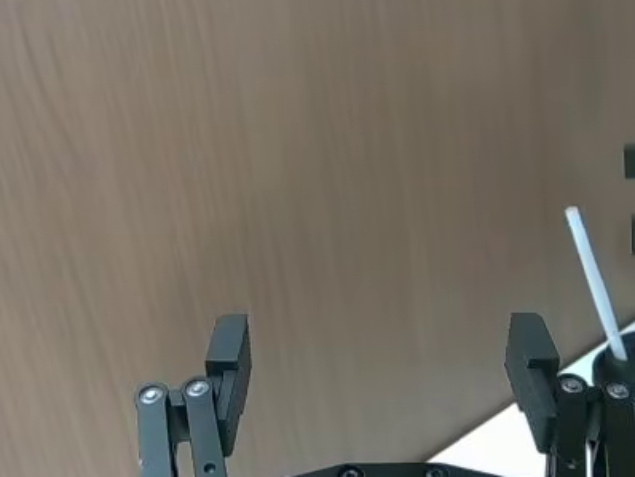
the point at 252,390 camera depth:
41.6cm
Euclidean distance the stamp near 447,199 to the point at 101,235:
stamp not found
